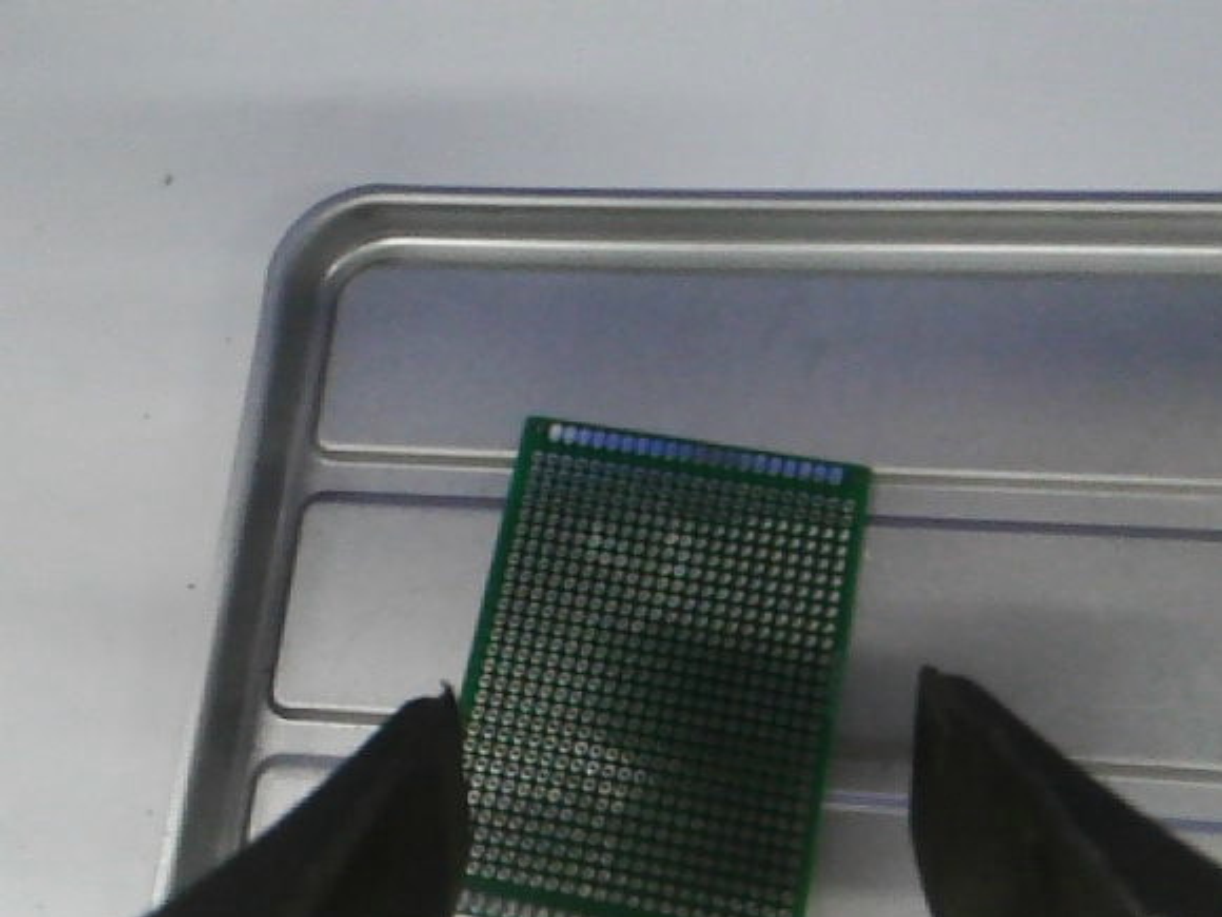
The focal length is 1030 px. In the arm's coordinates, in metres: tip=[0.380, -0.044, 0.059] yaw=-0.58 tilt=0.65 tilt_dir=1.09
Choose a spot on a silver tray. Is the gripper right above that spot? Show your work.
Silver tray: pixel (1092, 391)
Going straight down, the gripper lands at: (714, 771)
Gap right in the image ≈ 0.065 m
Gap up in the image ≈ 0.061 m
Image right, in the arm's axes = (cos(yaw), sin(yaw)) = (cos(-0.58), sin(-0.58)) = (0.836, -0.548)
Image up, in the arm's axes = (-sin(yaw), cos(yaw)) = (0.548, 0.836)
Move = gap right × image right + gap up × image up = 0.065 × (0.836, -0.548) + 0.061 × (0.548, 0.836) = (0.088, 0.015) m
Target = tip + move = (0.380, -0.044) + (0.088, 0.015) = (0.468, -0.029) m
Length of the move = √(0.088² + 0.015²) = 0.089 m
Lined up (within 0.02 m)? 0.089 ≥ 0.02, so no
